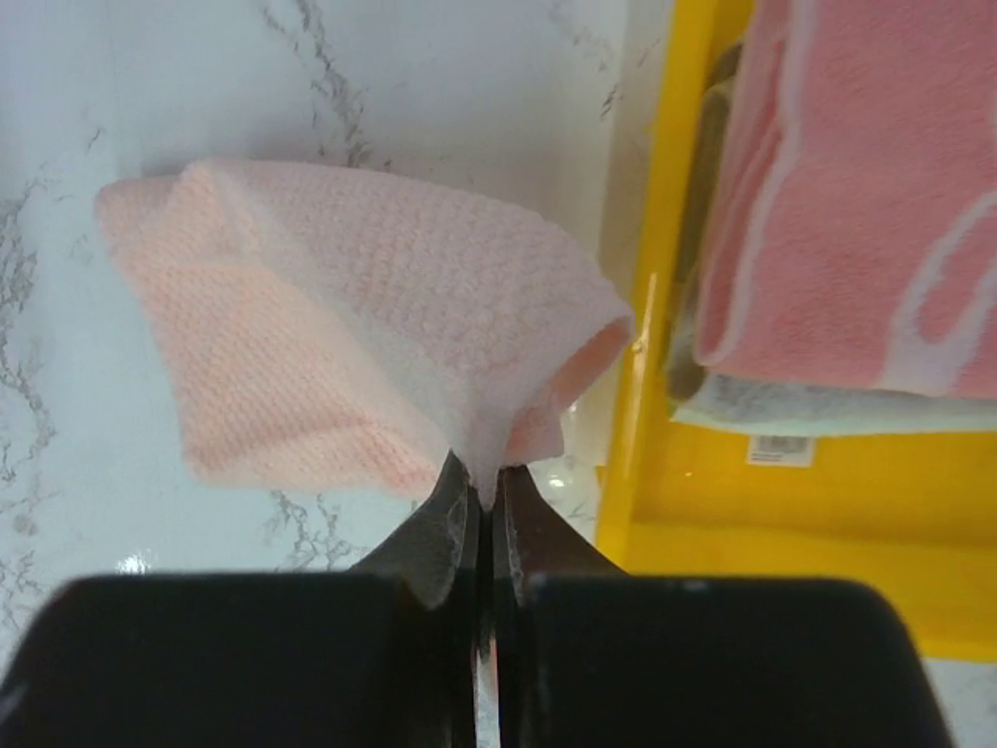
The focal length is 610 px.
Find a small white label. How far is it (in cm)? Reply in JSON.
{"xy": [767, 451], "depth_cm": 28.7}
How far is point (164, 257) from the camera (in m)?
0.230
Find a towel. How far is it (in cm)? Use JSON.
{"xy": [849, 268], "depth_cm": 19.1}
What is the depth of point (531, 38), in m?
0.239
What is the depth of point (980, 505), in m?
0.294
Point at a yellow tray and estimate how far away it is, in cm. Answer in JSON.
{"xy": [894, 513], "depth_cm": 29.7}
